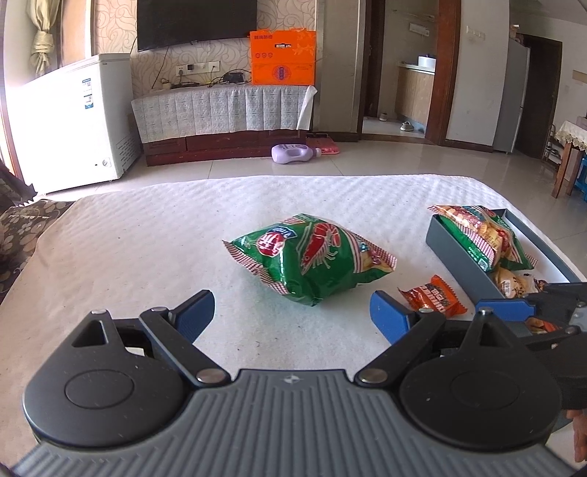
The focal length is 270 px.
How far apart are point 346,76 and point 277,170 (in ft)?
3.560

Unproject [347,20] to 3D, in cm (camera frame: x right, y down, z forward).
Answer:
(43.1, -169.2, 171.8)

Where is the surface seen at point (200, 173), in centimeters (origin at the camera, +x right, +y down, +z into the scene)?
(-60.0, -36.5, 168.1)

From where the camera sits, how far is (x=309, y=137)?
6.957 ft

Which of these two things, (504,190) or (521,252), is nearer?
(521,252)

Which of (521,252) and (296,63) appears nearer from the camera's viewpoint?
(521,252)

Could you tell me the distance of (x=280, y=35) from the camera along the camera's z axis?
4.595 feet

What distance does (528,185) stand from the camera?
1940mm

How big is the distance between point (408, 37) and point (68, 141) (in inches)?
161.80

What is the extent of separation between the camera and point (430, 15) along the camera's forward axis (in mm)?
2681

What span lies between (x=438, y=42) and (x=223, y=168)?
2.529 m

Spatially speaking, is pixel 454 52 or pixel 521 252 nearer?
pixel 521 252

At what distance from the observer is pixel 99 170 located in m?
1.497

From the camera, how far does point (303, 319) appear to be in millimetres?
245

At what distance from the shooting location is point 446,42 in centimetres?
197.7

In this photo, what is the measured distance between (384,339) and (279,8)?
2.317 metres

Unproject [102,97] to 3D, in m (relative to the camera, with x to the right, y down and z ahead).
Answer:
(-1.179, -0.814, 1.235)

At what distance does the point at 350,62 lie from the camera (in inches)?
76.21

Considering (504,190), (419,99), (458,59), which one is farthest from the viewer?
(419,99)

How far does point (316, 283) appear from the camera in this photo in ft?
0.807

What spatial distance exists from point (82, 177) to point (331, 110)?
203.1cm

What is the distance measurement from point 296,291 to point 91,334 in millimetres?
161

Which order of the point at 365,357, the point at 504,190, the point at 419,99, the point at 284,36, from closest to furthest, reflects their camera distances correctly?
1. the point at 365,357
2. the point at 284,36
3. the point at 504,190
4. the point at 419,99
